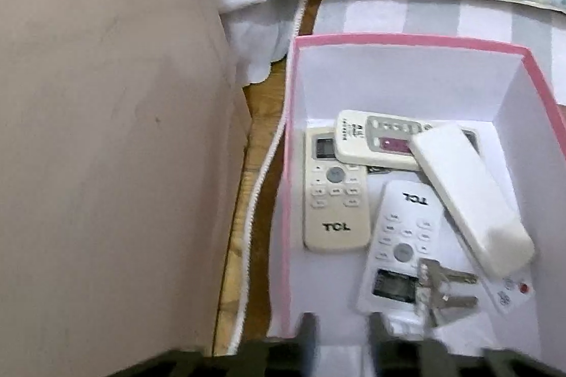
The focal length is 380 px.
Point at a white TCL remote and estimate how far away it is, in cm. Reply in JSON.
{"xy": [411, 212], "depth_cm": 32.4}
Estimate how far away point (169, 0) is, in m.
0.165
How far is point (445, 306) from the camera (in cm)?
29.6
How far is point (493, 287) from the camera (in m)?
0.304
